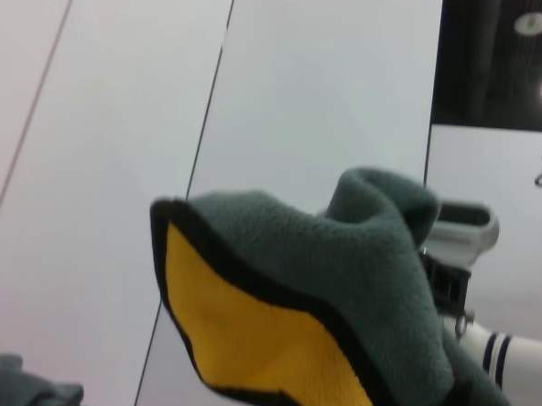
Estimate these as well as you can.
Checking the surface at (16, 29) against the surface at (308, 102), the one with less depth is the surface at (16, 29).
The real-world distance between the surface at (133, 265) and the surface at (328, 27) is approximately 578 mm.
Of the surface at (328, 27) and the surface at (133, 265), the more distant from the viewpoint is the surface at (328, 27).
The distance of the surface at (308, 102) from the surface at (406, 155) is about 196 mm.
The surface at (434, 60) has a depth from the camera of 1008 mm.
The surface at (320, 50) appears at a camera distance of 1033 mm.
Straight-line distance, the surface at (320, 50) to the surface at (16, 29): 610 mm.
